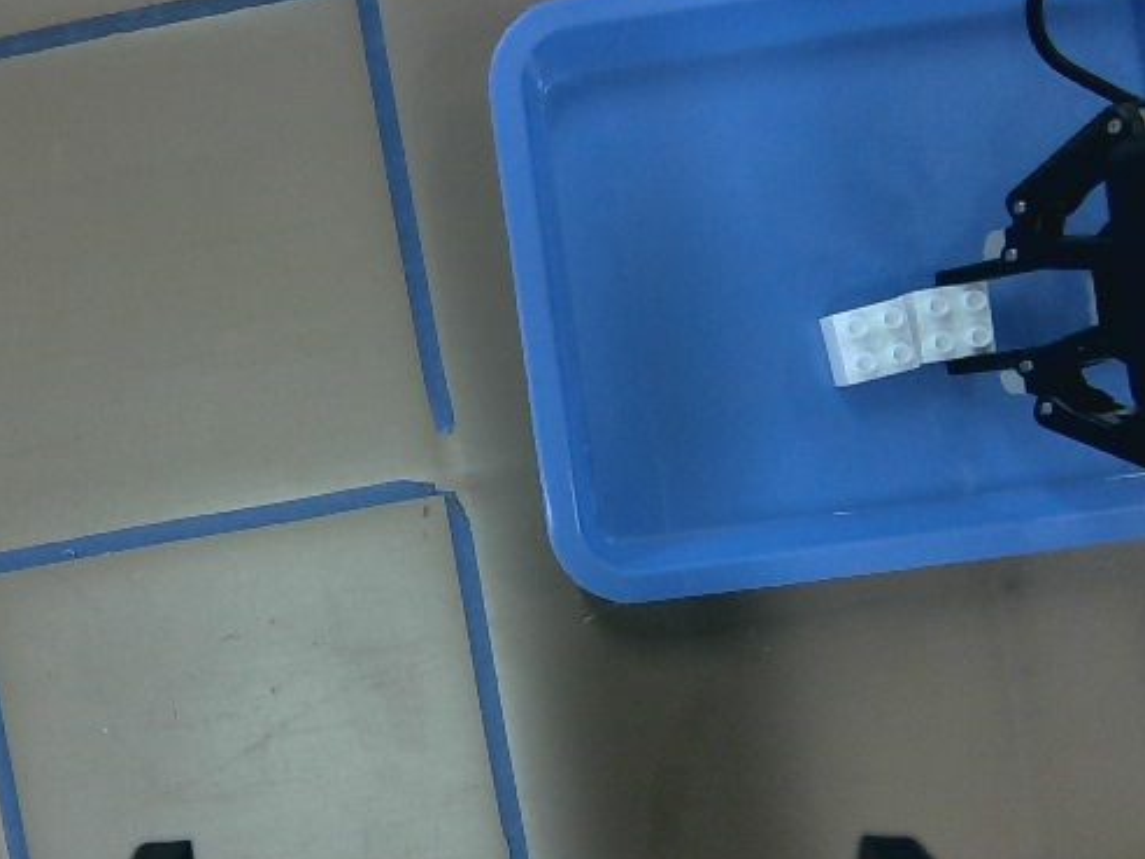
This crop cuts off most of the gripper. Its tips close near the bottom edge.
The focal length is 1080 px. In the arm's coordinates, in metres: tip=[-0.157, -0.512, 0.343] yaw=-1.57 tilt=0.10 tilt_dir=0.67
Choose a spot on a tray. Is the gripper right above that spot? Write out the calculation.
Tray: pixel (536, 366)
Where the gripper would land: (519, 561)
Gap right in the image ≈ 0.007 m
Gap up in the image ≈ 0.090 m
Image right, in the arm's axes = (cos(yaw), sin(yaw)) = (cos(-1.57), sin(-1.57)) = (0.001, -1.000)
Image up, in the arm's axes = (-sin(yaw), cos(yaw)) = (1.000, 0.001)
Move = gap right × image right + gap up × image up = 0.007 × (0.001, -1.000) + 0.090 × (1.000, 0.001) = (0.090, -0.007) m
Goal = tip + move = (-0.157, -0.512) + (0.090, -0.007) = (-0.067, -0.519) m
Length of the move = √(0.090² + (-0.007)²) = 0.090 m
Lined up (within 0.02 m)? 0.090 ≥ 0.02, so no
